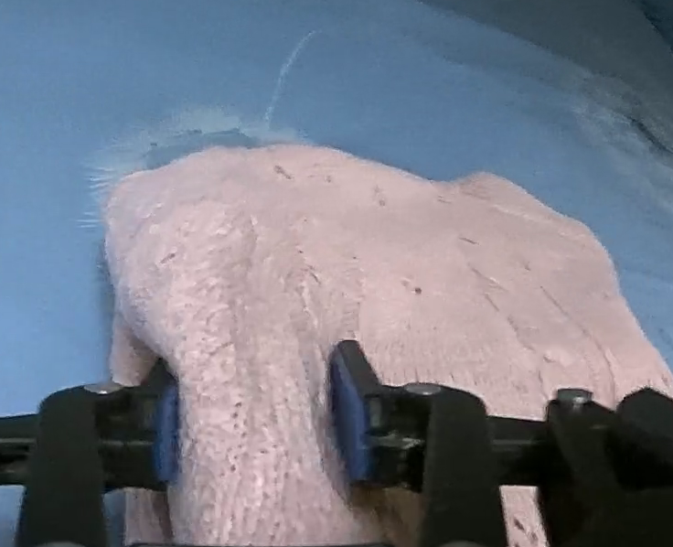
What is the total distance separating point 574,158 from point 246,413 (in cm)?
36.1

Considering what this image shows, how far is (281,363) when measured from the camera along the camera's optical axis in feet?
0.472

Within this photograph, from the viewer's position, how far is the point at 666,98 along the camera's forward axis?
2.057 ft

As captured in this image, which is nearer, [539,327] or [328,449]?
[328,449]

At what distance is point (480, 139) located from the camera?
0.386 meters

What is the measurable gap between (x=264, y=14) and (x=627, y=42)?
20.13 inches

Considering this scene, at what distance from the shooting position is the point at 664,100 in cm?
61.8

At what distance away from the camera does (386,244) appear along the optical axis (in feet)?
0.681

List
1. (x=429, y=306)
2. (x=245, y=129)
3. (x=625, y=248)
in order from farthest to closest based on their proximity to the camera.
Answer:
(x=625, y=248) → (x=245, y=129) → (x=429, y=306)

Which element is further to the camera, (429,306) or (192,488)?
(429,306)

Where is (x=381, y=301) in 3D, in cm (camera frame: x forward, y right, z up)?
(18.5, 1.2, -0.8)

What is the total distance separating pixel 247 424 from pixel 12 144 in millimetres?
165

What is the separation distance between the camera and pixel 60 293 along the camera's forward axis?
204 millimetres

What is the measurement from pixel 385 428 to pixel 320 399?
2.8 cm

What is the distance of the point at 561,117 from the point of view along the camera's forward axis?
1.517ft

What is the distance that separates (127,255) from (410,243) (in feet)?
0.302

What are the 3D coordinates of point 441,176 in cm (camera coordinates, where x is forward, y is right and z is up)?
(34.1, 5.3, 4.8)

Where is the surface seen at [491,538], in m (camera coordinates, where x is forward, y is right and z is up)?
(0.071, 0.018, -0.029)

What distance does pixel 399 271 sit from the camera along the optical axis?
199 mm

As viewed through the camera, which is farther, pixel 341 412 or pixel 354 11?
pixel 354 11

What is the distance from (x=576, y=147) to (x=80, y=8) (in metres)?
0.325

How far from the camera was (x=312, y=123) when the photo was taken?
32.3 cm

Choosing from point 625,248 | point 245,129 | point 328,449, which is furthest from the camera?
point 625,248
